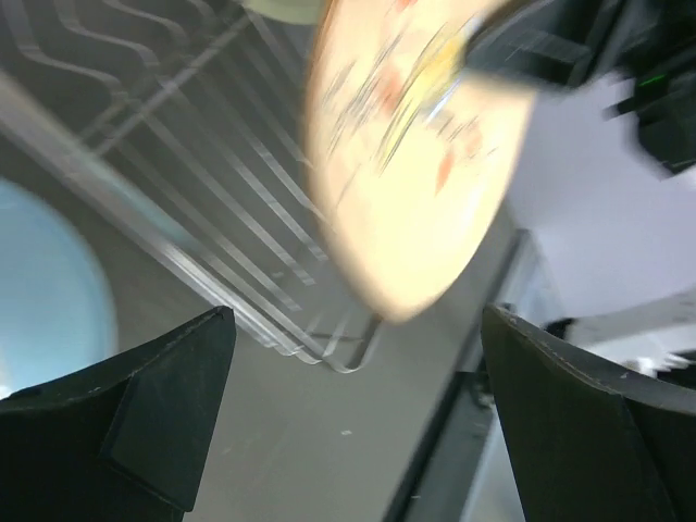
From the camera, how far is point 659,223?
76.5 centimetres.

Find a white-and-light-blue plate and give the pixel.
44,299

